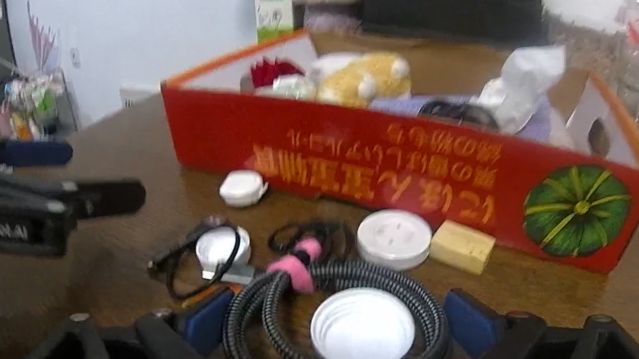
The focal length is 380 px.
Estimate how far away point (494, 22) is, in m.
0.431
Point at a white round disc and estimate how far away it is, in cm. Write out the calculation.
Location: (393, 239)
Edges: (357, 232), (429, 246)
Span in pixels = √((429 - 357)² + (246 - 232)²) = 73 px
Real span ≈ 4.1 cm
Distance from the camera = focal length × real span / span in pixels = 380 × 4.1 / 73 = 21.3 cm
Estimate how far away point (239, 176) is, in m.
0.254
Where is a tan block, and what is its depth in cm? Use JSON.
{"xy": [462, 253], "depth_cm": 19.0}
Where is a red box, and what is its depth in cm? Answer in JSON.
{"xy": [392, 167], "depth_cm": 20.7}
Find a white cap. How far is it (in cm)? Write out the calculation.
Location: (362, 335)
Edges: (309, 329), (415, 329)
Span in pixels = 415 - 309 = 106 px
Real span ≈ 3.9 cm
Distance from the camera = focal length × real span / span in pixels = 380 × 3.9 / 106 = 14.0 cm
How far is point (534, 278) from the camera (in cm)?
18.6
